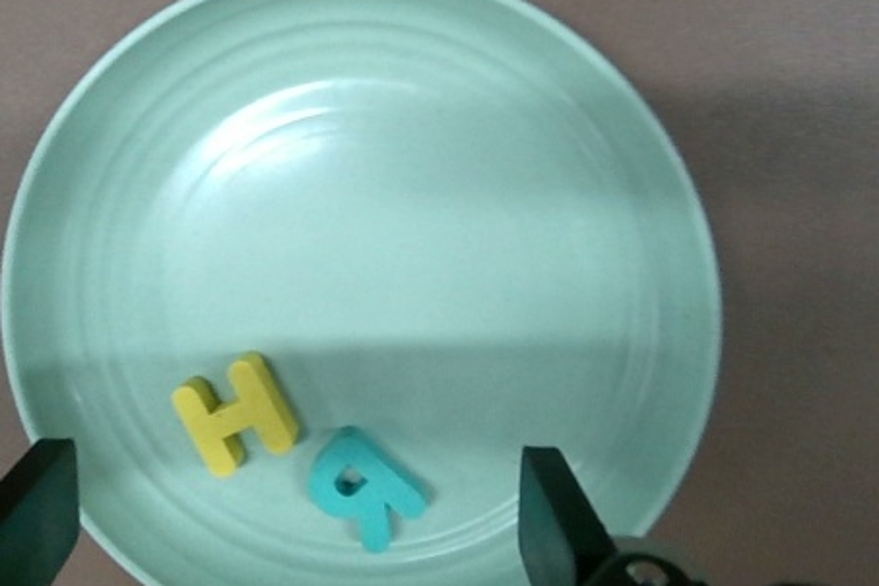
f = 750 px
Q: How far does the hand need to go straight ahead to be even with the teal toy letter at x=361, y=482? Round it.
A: It's 0.07 meters.
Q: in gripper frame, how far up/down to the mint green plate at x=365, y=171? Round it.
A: Shift 0.06 meters up.
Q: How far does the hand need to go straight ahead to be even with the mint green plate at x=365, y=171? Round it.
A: It's 0.07 meters.
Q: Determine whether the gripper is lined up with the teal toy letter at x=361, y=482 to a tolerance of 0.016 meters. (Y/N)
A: N
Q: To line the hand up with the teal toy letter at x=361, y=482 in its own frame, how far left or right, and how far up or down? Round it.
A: Shift 0.01 meters right and 0.03 meters down.
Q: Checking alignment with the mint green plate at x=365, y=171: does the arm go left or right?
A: Right, judging by the image.
